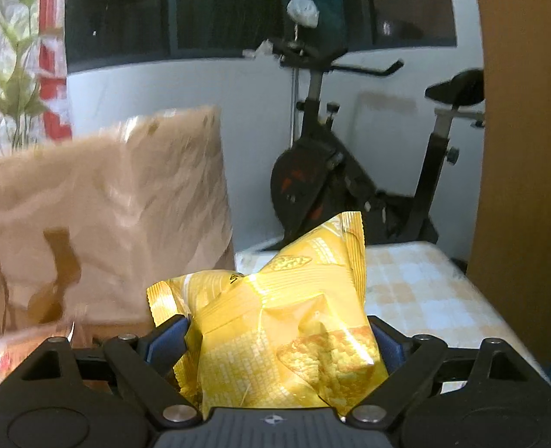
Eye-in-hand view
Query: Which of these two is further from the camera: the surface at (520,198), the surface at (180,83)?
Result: That's the surface at (180,83).
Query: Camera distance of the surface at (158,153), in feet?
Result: 0.6 feet, roughly.
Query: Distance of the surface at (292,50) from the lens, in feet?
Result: Roughly 4.0 feet from the viewpoint.
